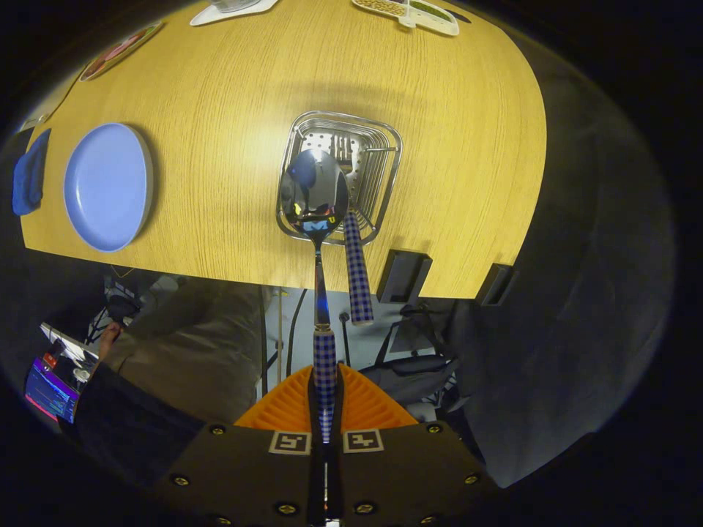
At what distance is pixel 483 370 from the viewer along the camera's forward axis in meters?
0.808

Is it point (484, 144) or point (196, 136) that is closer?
point (196, 136)

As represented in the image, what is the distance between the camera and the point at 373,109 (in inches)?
8.26

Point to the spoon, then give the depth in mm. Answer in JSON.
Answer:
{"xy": [316, 196], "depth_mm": 147}

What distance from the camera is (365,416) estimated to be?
0.270 ft

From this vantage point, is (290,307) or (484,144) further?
(290,307)

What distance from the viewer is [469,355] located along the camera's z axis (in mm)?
932

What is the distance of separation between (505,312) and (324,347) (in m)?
0.910

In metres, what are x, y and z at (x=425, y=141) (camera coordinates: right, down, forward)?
(0.089, -0.161, 0.234)

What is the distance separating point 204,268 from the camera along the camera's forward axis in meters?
0.273

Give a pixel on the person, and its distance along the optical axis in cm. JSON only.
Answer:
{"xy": [184, 367], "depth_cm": 25.8}

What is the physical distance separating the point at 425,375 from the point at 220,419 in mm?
950

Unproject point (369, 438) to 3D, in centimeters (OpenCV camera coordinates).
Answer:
(0.8, 6.8, 6.0)

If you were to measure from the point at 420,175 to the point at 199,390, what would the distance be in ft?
1.399

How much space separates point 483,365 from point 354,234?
100.4 cm

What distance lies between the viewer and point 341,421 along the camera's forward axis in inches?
3.05

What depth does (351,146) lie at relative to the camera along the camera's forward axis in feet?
0.728

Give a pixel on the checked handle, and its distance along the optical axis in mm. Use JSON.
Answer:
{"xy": [357, 267], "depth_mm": 156}

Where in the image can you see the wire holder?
(381, 157)

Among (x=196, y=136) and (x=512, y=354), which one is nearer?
(x=196, y=136)

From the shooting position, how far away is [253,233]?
263 millimetres
